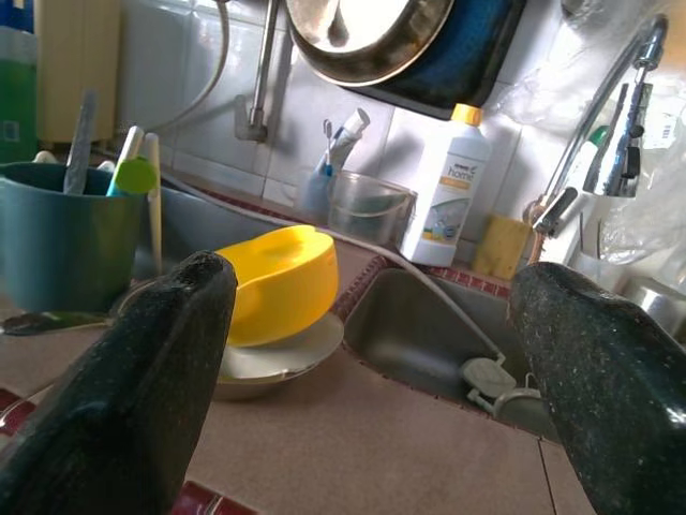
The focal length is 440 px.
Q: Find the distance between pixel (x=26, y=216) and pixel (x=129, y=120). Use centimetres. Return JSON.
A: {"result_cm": 62.7}
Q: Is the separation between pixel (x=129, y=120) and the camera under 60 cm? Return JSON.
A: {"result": false}
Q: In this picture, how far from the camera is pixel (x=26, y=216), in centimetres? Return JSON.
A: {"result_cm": 25.6}
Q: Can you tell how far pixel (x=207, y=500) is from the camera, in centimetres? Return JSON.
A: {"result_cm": 19.9}
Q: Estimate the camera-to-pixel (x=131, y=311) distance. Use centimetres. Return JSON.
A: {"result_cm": 6.8}
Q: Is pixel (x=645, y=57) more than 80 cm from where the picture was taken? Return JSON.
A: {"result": false}
